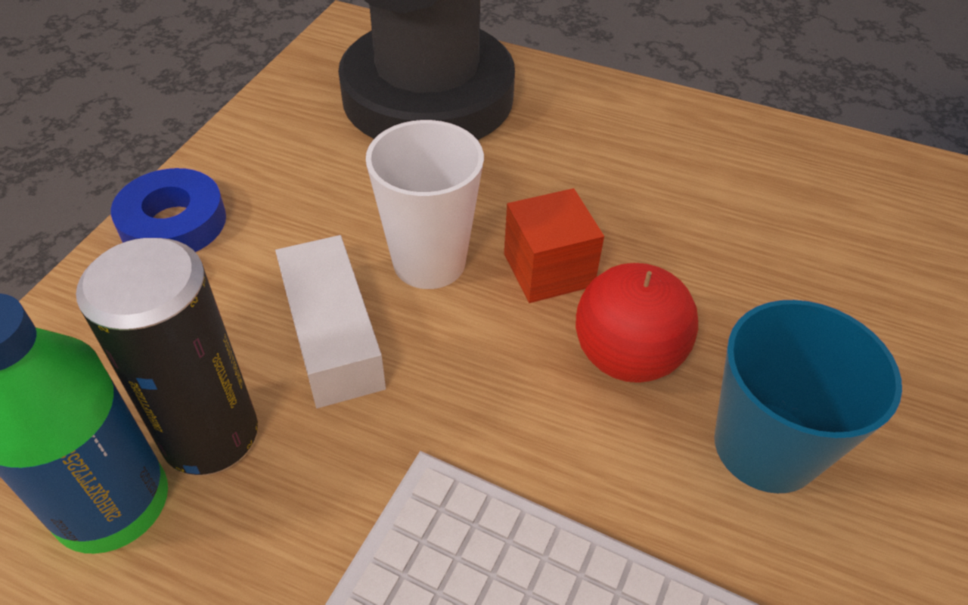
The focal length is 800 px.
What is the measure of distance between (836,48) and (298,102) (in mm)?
1597

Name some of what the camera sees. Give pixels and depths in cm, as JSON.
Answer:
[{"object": "block", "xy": [330, 321], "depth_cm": 45.8}, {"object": "cup", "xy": [426, 218], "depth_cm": 46.3}]

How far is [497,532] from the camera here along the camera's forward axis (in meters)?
0.40

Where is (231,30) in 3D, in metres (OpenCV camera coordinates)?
(-0.582, -0.625, 1.839)

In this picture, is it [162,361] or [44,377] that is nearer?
[44,377]

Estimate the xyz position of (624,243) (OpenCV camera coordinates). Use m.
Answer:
(0.097, -0.041, 0.553)

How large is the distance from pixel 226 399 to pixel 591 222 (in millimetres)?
241

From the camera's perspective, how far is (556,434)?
0.45 meters

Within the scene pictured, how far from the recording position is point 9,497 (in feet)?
1.38

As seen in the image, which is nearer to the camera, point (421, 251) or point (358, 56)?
point (421, 251)

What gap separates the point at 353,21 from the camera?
2.398 ft

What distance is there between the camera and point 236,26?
1852 millimetres

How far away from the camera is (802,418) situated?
1.496 ft

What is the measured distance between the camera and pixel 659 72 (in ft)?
5.80

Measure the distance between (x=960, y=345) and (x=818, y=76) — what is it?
1449 mm

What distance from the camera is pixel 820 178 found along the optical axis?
60.4 centimetres

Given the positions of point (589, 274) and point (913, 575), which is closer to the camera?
point (913, 575)

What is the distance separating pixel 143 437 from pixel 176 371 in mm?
60
